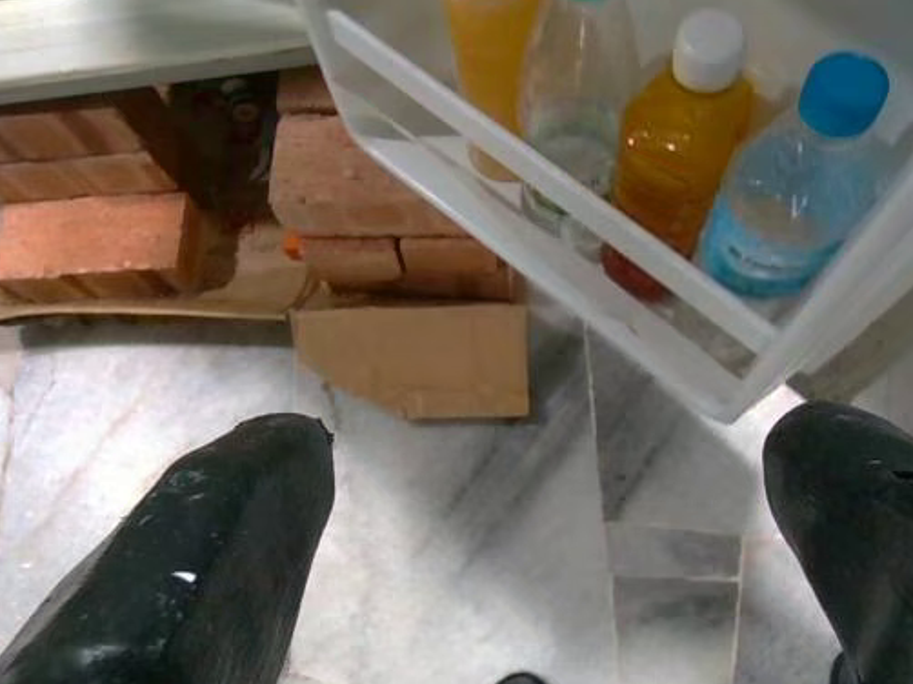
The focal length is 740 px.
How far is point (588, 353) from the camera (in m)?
0.775
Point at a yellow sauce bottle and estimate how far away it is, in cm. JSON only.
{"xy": [491, 8], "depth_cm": 36.1}
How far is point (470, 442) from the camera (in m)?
0.755
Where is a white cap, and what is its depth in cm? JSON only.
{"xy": [710, 40], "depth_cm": 31.1}
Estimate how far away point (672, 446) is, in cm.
74.2
